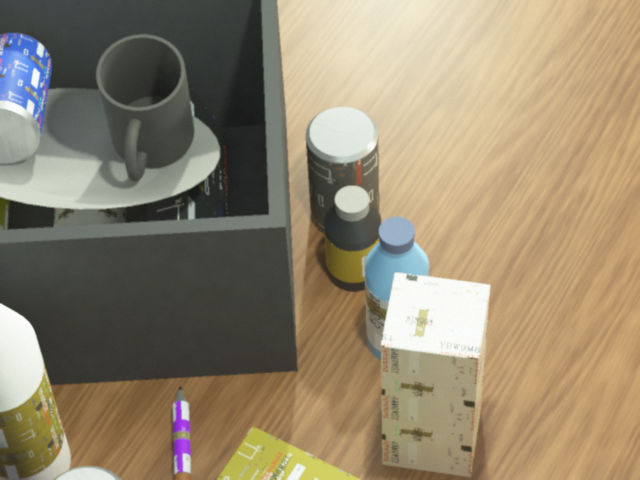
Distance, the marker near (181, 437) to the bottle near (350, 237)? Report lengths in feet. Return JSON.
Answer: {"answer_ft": 0.8}
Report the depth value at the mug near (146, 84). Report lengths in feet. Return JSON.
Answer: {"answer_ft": 5.3}
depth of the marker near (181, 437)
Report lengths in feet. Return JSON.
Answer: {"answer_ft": 5.2}
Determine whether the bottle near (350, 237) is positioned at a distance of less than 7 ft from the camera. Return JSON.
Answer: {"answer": true}
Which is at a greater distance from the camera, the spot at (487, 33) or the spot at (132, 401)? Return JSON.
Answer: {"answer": "spot at (487, 33)"}
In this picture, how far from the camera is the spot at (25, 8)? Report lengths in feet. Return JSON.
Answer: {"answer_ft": 5.4}
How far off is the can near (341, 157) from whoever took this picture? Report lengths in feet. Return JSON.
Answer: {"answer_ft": 5.3}
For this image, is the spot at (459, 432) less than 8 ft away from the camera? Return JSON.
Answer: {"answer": true}
